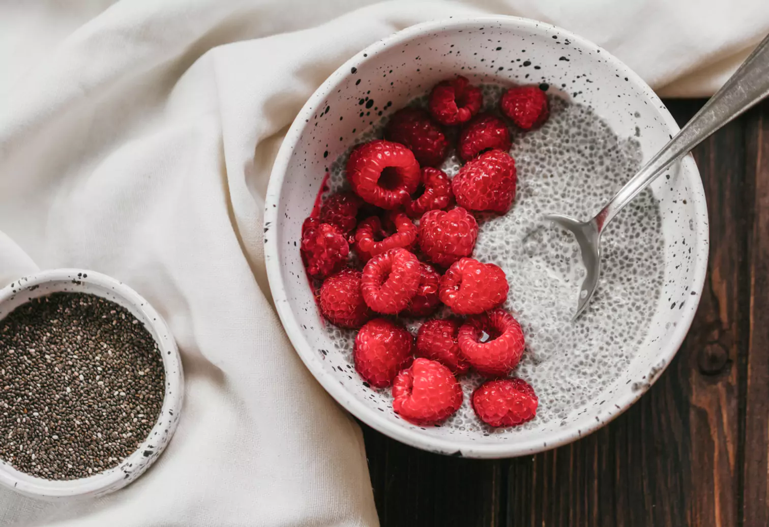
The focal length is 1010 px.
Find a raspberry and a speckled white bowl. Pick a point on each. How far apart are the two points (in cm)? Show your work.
Raspberry: pixel (383, 173), depth ≈ 35.0 cm
Speckled white bowl: pixel (504, 65), depth ≈ 34.2 cm
Difference across the image ≈ 5.4 cm
Depth difference = 35.0 - 34.2 = 0.8 cm
Total distance = √(difference across the image² + depth difference²) = √(5.4² + 0.8²) = 5.5 cm
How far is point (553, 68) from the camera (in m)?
0.338
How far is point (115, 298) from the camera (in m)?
0.351
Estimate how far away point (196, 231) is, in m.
0.344
